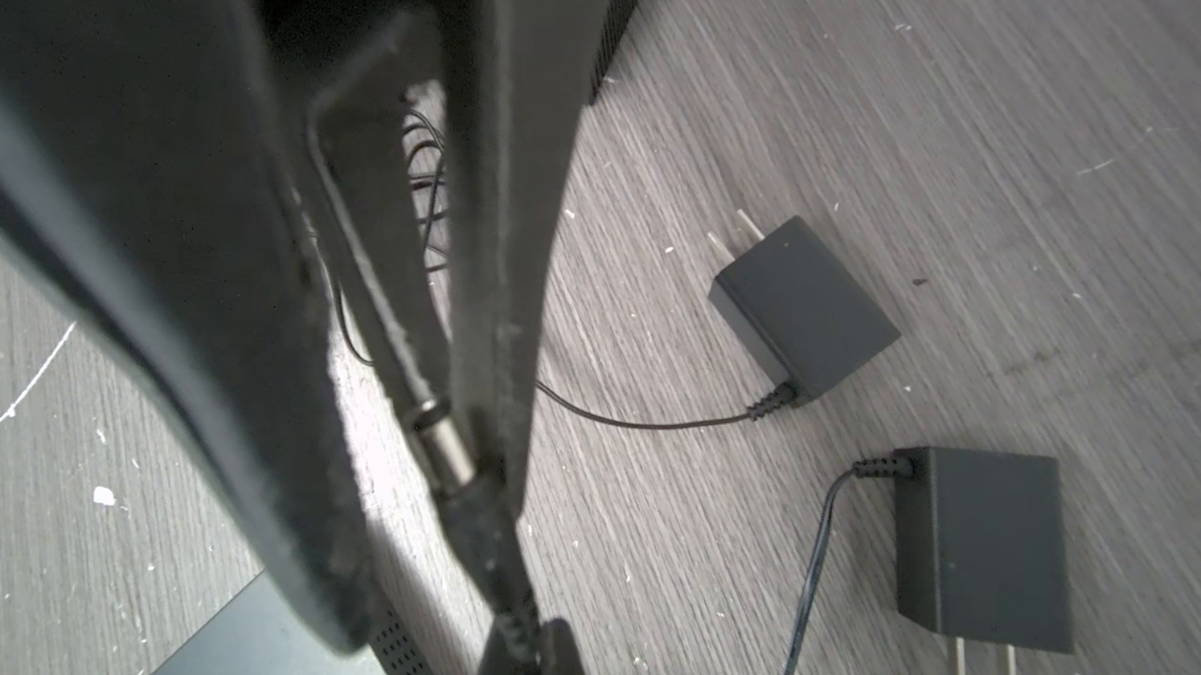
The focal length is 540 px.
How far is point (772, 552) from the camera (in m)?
0.18
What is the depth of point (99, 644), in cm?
22.0
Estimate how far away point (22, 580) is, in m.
0.23
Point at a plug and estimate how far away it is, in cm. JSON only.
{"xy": [808, 321], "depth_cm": 17.3}
